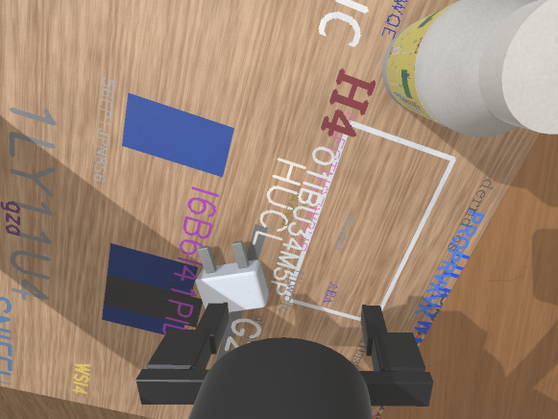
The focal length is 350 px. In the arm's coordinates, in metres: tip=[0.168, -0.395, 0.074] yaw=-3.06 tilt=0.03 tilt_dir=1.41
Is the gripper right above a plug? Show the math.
Plug: at (232, 281)
Where the gripper would land: (302, 252)
Offset right in the image: about -0.043 m
Offset up in the image: about -0.013 m
Image right, in the arm's axes = (cos(yaw), sin(yaw)) = (cos(-3.06), sin(-3.06)) = (-0.997, -0.082)
Image up, in the arm's axes = (-sin(yaw), cos(yaw)) = (0.082, -0.997)
Move = offset right * image right + offset up * image up = -0.043 * (-0.997, -0.082) + (-0.013) * (0.082, -0.997) = (0.042, 0.016) m
New position = tip + move = (0.168, -0.395) + (0.042, 0.016) = (0.210, -0.379) m
Distance to move = sqrt(0.042^2 + 0.016^2) = 0.045 m
Lined up (within 0.02 m)? 0.045 >= 0.02, so no
